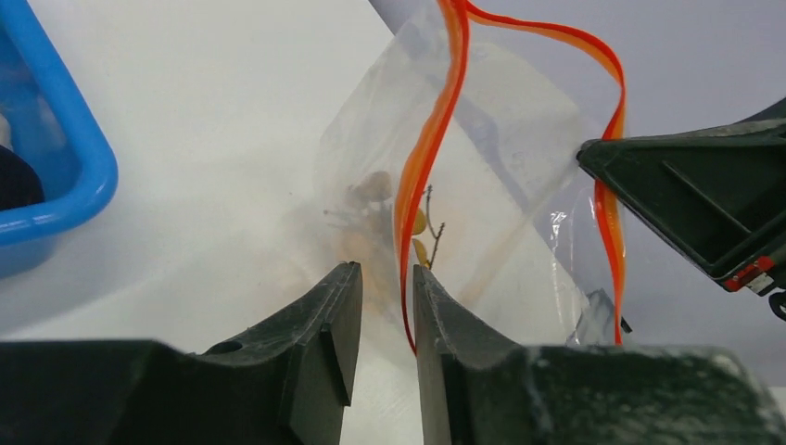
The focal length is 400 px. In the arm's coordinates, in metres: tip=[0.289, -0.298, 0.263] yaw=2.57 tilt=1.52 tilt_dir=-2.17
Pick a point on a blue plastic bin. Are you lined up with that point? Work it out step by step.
Blue plastic bin: pixel (58, 139)
Spot straight below the gripper: (222, 399)
Offset right in the picture ≈ -0.154 m
Offset up in the picture ≈ 0.112 m
Picture right, in the arm's axes = (cos(yaw), sin(yaw)) = (cos(2.57), sin(2.57)) = (-0.841, 0.541)
Picture up, in the arm's axes = (-sin(yaw), cos(yaw)) = (-0.541, -0.841)
Move = offset right × picture right + offset up × picture up = -0.154 × (-0.841, 0.541) + 0.112 × (-0.541, -0.841) = (0.069, -0.178) m
Goal = tip + move = (0.289, -0.298) + (0.069, -0.178) = (0.358, -0.476) m
Length of the move = √(0.069² + (-0.178)²) = 0.191 m
Lined up (within 0.02 m)? 0.191 ≥ 0.02, so no
